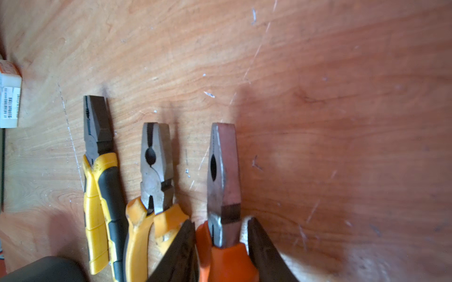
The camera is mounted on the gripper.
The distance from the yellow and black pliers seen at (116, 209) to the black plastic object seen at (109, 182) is 2.4 centimeters.
